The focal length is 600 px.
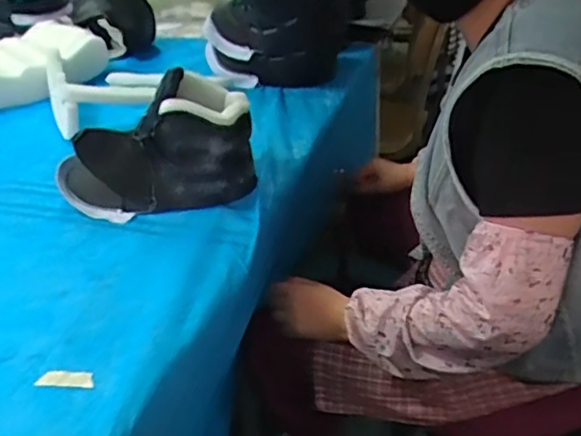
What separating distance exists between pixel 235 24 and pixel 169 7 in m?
0.492

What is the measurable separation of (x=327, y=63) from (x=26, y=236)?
0.594m

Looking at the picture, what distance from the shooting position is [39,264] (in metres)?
0.733

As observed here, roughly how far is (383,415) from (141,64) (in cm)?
90.9

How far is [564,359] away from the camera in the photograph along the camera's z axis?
2.345 feet

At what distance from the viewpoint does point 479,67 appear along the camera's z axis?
59.9 cm

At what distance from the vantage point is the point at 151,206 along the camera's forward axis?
80.7 centimetres

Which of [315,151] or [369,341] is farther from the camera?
[315,151]

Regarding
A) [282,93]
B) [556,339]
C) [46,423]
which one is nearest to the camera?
[46,423]

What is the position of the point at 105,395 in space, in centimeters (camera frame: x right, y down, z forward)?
(-17.0, 16.3, 55.0)

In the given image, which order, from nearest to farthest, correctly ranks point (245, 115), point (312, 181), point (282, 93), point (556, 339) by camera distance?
1. point (556, 339)
2. point (245, 115)
3. point (312, 181)
4. point (282, 93)

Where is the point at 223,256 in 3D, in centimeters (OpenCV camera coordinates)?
(-8.0, 4.6, 71.3)

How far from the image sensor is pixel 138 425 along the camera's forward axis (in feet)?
1.782

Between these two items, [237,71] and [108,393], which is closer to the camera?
[108,393]

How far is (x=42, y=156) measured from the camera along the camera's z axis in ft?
3.213

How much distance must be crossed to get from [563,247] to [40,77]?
36.61 inches

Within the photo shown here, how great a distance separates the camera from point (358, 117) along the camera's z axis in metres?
1.155

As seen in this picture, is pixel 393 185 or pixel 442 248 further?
pixel 393 185

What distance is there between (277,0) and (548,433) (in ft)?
2.610

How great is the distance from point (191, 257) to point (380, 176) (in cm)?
54.9

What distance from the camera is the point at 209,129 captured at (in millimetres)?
746

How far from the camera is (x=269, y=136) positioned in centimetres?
92.9

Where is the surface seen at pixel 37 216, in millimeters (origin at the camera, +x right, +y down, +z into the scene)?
(-347, -2, 820)
